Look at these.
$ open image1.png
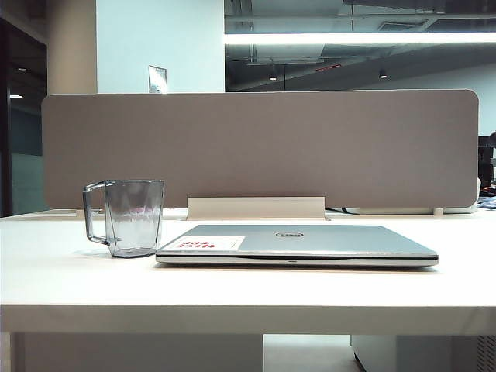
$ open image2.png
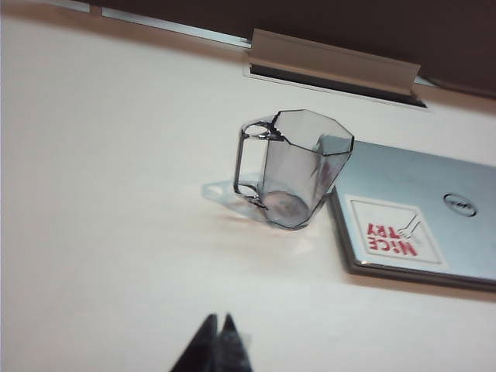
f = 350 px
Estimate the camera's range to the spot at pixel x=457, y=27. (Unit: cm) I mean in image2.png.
Approximately 74.3 cm
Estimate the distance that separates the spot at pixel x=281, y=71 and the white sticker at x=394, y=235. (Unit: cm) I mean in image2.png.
Approximately 46.5 cm
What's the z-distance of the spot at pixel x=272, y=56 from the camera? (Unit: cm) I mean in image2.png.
Approximately 73.8 cm
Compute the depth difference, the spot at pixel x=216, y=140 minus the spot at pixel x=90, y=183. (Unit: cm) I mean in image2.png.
Approximately 11.0 cm
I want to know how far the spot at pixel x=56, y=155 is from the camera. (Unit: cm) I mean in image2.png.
Approximately 38.1 cm
